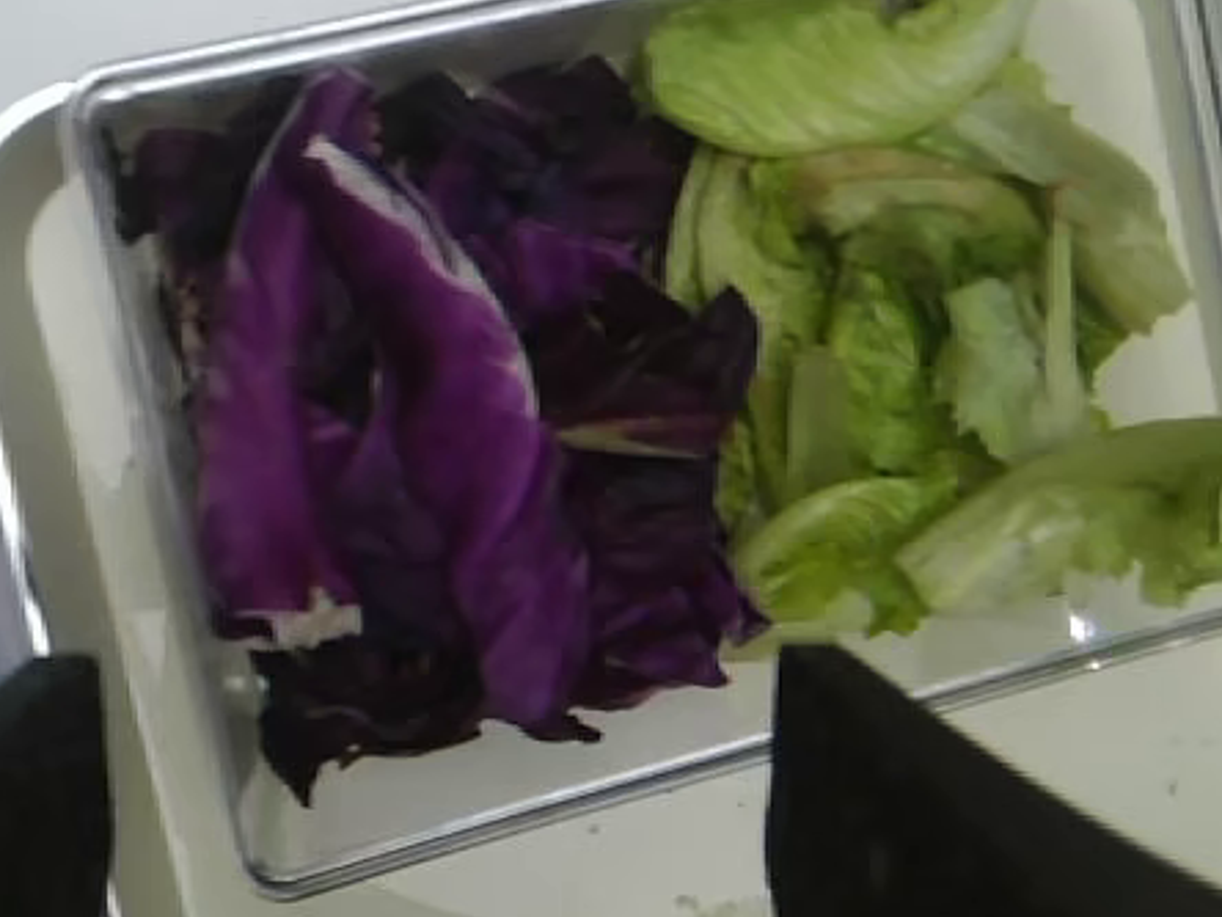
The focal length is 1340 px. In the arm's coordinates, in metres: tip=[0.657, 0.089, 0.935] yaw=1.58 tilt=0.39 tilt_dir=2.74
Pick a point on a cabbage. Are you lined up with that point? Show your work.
Cabbage: at (860, 50)
Spot straight below the gripper: (327, 591)
Gap right in the image ≈ 0.098 m
Gap up in the image ≈ 0.096 m
Image right, in the arm's axes = (cos(yaw), sin(yaw)) = (cos(1.58), sin(1.58)) = (-0.009, 1.000)
Image up, in the arm's axes = (-sin(yaw), cos(yaw)) = (-1.000, -0.009)
Move = gap right · image right + gap up · image up = 0.098 · (-0.009, 1.000) + 0.096 · (-1.000, -0.009) = (-0.097, 0.097) m
Goal = tip + move = (0.657, 0.089) + (-0.097, 0.097) = (0.560, 0.186) m
Distance to move = √((-0.097)² + 0.097²) = 0.137 m
Lined up (within 0.02 m)? 0.137 ≥ 0.02, so no
